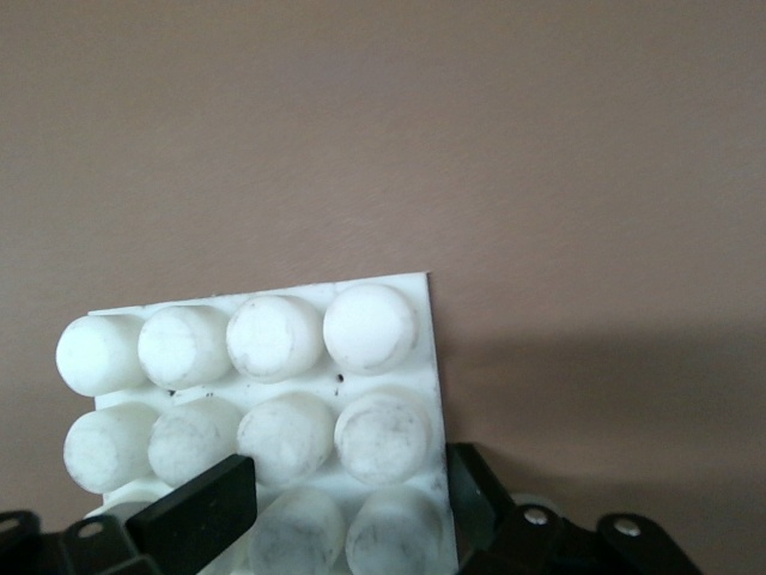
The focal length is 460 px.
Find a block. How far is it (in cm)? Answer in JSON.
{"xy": [312, 380], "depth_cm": 14.9}
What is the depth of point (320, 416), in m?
0.143
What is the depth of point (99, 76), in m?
0.180
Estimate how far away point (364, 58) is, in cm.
15.8
